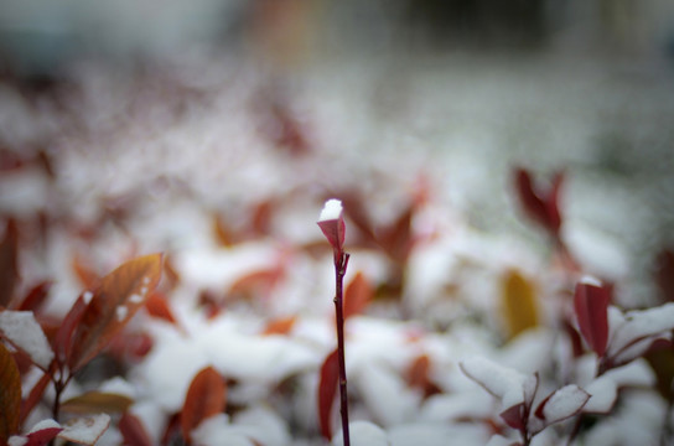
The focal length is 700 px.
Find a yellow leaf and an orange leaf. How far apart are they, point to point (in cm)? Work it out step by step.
Yellow leaf: at (97, 403), depth ≈ 29.5 cm
Orange leaf: at (114, 306), depth ≈ 28.7 cm
Offset across the image ≈ 4.3 cm
Depth offset = 29.5 - 28.7 = 0.8 cm
Distance = sqrt(offset across the image^2 + depth offset^2) = sqrt(4.3^2 + 0.8^2) = 4.4 cm
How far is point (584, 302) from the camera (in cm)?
28.3
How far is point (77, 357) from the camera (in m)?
0.282
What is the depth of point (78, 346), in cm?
28.3
